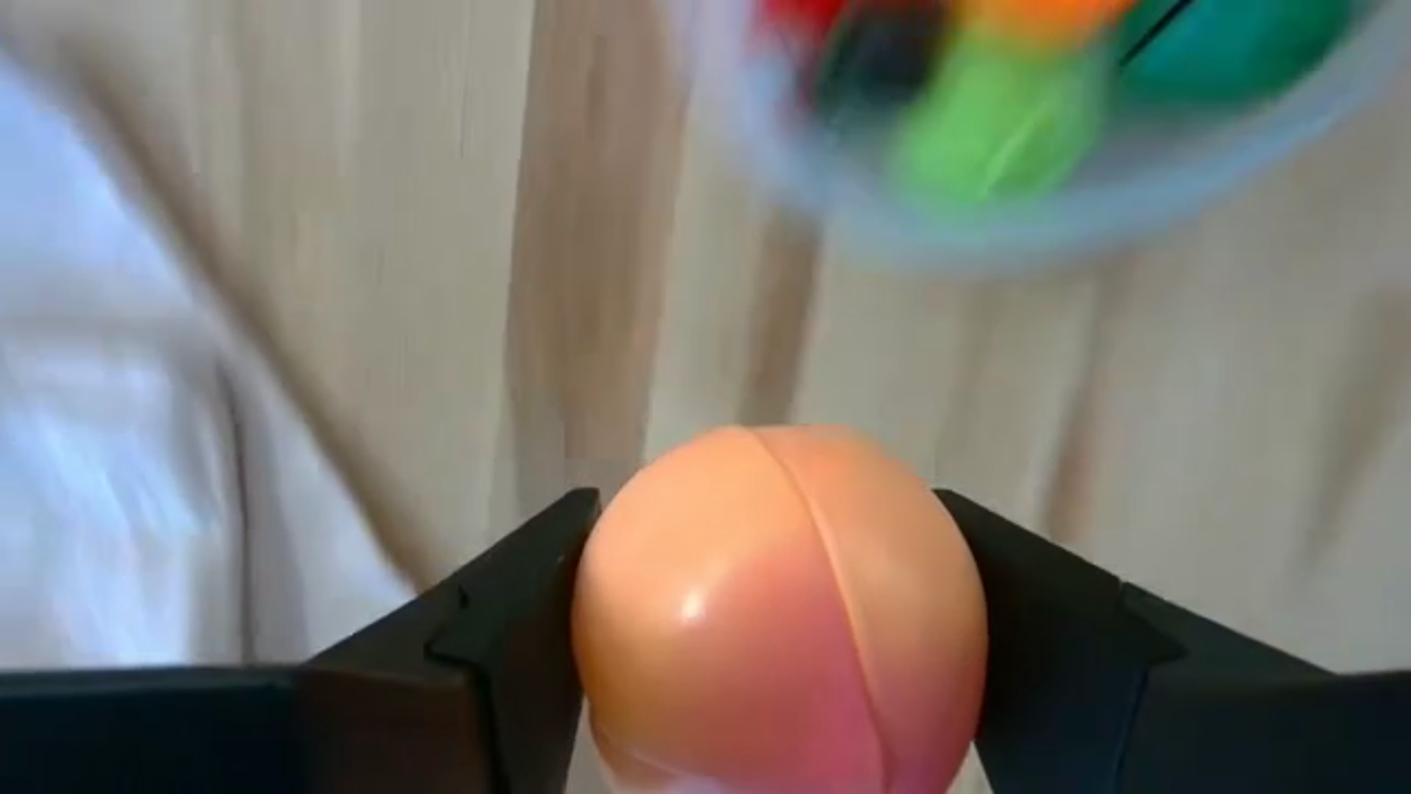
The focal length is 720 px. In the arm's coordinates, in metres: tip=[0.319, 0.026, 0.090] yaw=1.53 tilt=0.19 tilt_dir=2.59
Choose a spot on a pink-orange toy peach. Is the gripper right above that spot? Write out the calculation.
Pink-orange toy peach: at (781, 640)
Spot straight below the gripper: (777, 531)
Error right in the image ≈ -0.006 m
Error up in the image ≈ 0.002 m
Image right, in the arm's axes = (cos(yaw), sin(yaw)) = (cos(1.53), sin(1.53)) = (0.041, 0.999)
Image up, in the arm's axes = (-sin(yaw), cos(yaw)) = (-0.999, 0.041)
Move = error right × image right + error up × image up = -0.006 × (0.041, 0.999) + 0.002 × (-0.999, 0.041) = (-0.002, -0.006) m
Goal = tip + move = (0.319, 0.026) + (-0.002, -0.006) = (0.317, 0.020) m
Length of the move = √((-0.002)² + (-0.006)²) = 0.006 m
Lined up (within 0.02 m)? 0.006 < 0.02, so yes
